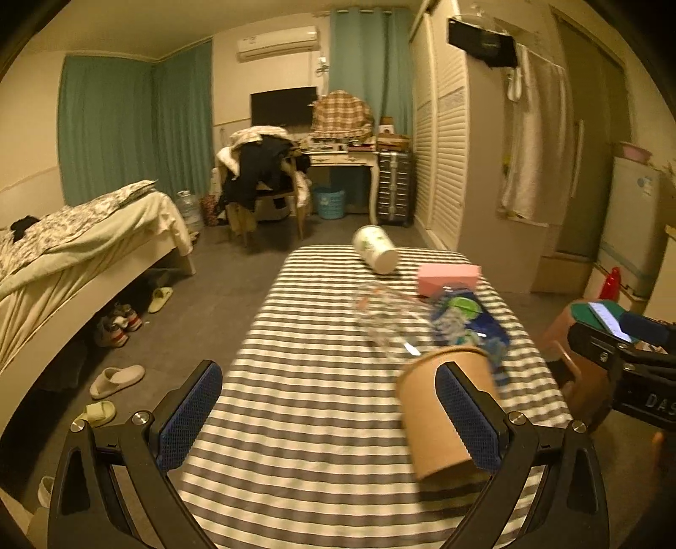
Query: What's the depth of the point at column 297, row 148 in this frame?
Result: 1.70 m
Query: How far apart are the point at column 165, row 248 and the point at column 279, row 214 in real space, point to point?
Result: 1.27 m
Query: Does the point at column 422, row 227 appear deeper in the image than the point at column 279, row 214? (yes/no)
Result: no
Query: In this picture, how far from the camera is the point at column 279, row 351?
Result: 0.30 m
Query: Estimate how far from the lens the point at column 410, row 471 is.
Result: 0.16 m
